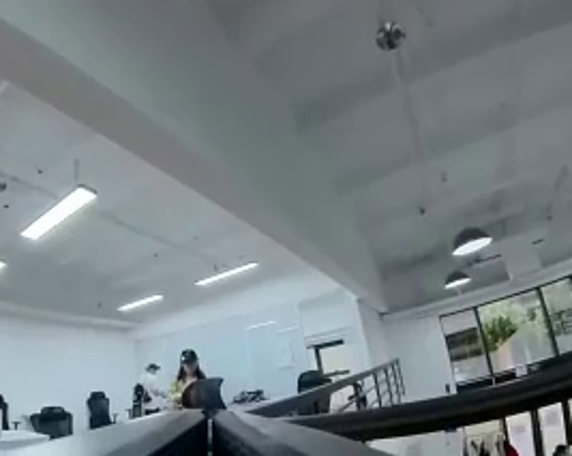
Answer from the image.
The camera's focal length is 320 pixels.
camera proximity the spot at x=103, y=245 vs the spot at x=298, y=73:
spot at x=298, y=73
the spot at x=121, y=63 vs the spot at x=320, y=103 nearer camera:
spot at x=121, y=63
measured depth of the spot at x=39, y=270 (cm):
512
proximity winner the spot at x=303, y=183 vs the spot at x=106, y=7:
spot at x=106, y=7
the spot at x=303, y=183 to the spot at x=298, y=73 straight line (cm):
108
